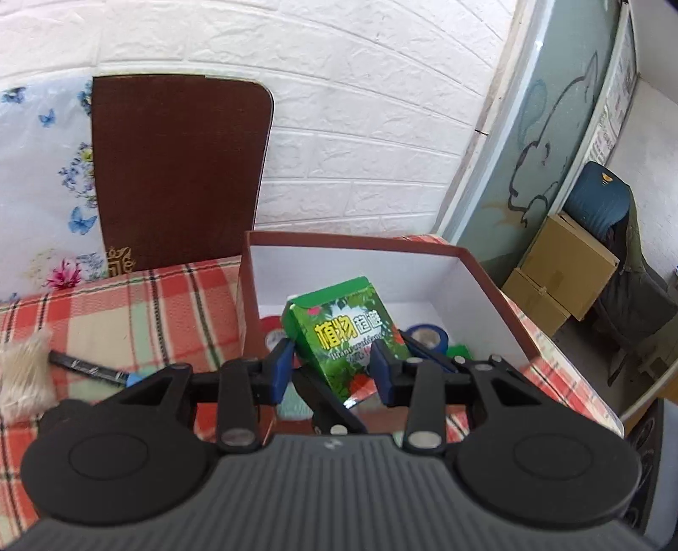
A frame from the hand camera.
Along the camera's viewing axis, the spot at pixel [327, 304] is 15.7 centimeters out.
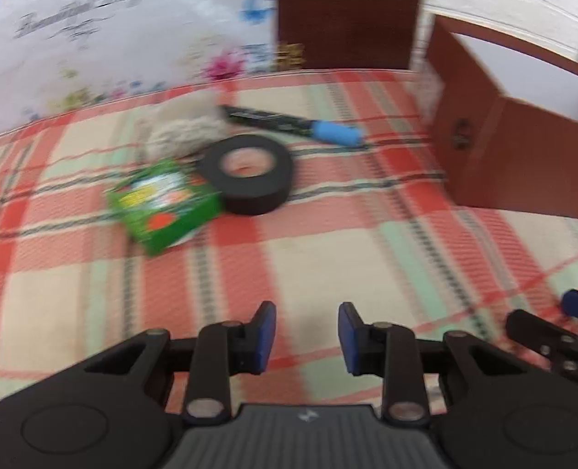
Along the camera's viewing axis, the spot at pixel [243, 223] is 22.9 centimeters out.
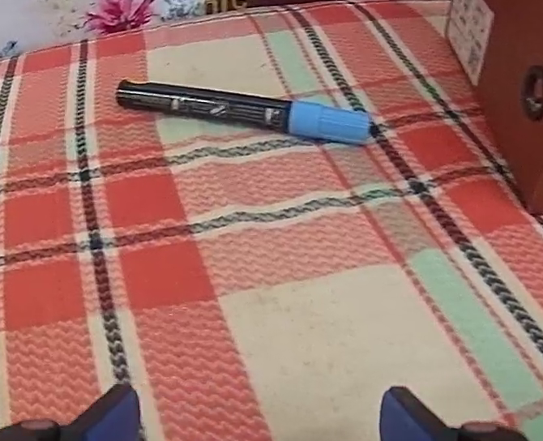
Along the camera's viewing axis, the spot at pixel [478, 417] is 18.6 centimeters out.
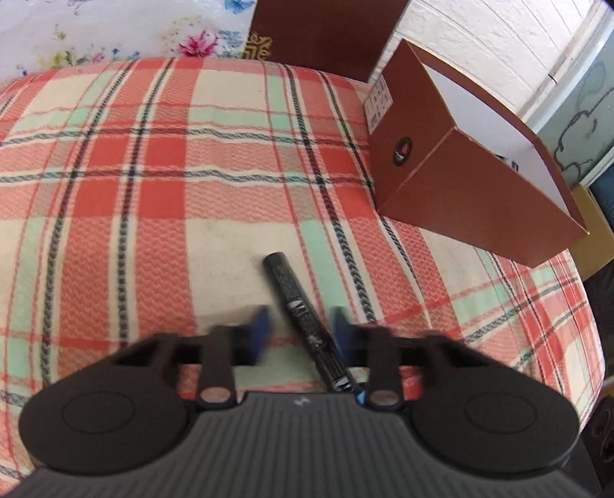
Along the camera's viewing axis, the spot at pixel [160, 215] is 16.8 centimeters out.
